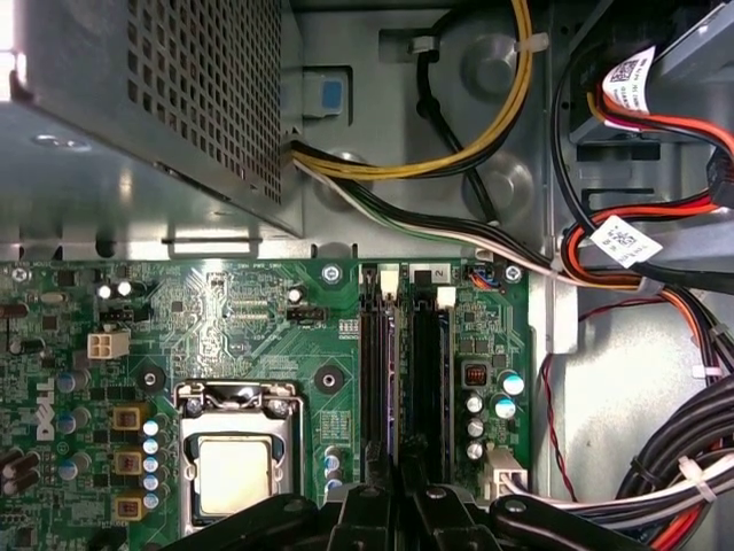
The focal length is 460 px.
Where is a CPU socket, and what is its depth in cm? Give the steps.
Position in the image: (241, 431)
Endpoints: (179, 458), (304, 452)
Apparent span = √((304 - 179)² + (458 - 452)²) = 125 px
Actual span ≈ 5.0 cm
Depth = focal length × actual span / apparent span = 460 × 5.0 / 125 = 18.4 cm
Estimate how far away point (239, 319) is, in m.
0.187
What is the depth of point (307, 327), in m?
0.186
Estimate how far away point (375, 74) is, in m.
0.195
